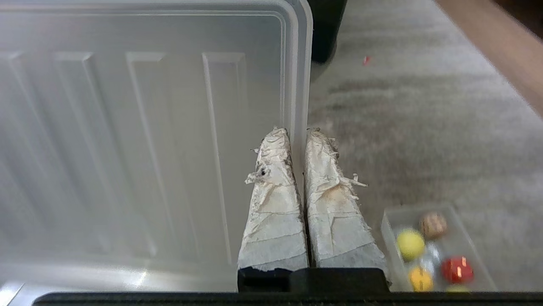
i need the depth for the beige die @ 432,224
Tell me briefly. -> The beige die @ 432,224 sits about 26.9in away.
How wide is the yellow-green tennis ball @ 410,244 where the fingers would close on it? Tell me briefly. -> About 2.7in.
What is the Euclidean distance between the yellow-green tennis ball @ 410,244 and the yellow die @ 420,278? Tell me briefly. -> Around 3.0in.
